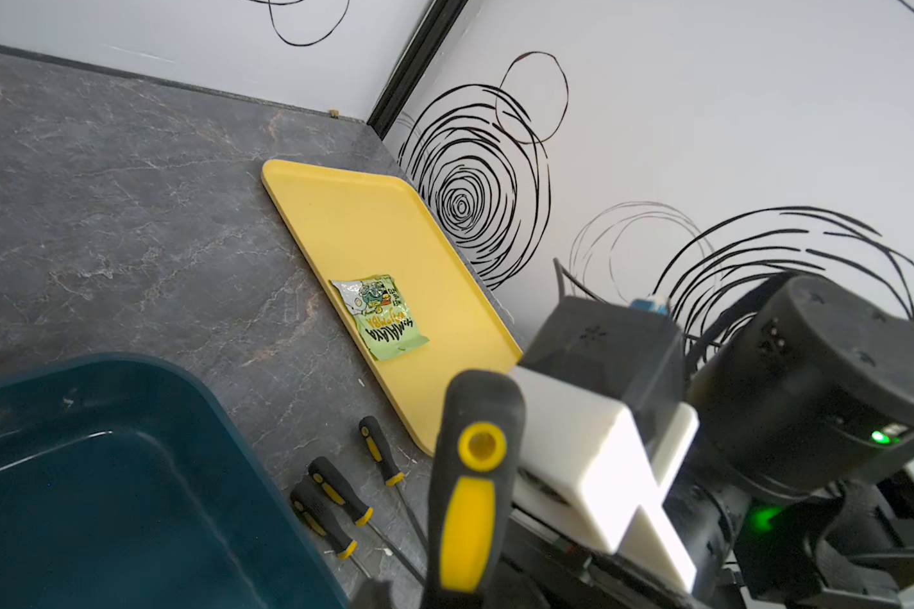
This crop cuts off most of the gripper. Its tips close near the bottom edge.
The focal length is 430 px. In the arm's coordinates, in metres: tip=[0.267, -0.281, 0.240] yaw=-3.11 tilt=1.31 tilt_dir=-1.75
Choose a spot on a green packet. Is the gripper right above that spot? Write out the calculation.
Green packet: at (384, 315)
Going straight down, the gripper lands at: (443, 593)
Error right in the image ≈ 0.086 m (measured parallel to the ground, though from here the point appears left of the landing spot)
Error up in the image ≈ 0.340 m
Image right, in the arm's axes = (cos(yaw), sin(yaw)) = (cos(-3.11), sin(-3.11)) = (-1.000, -0.032)
Image up, in the arm's axes = (-sin(yaw), cos(yaw)) = (0.032, -1.000)
Move = error right × image right + error up × image up = 0.086 × (-1.000, -0.032) + 0.340 × (0.032, -1.000) = (-0.075, -0.343) m
Goal = tip + move = (0.267, -0.281) + (-0.075, -0.343) = (0.192, -0.624) m
Distance to move = √((-0.075)² + (-0.343)²) = 0.351 m
Lined up (within 0.02 m)? 0.351 ≥ 0.02, so no
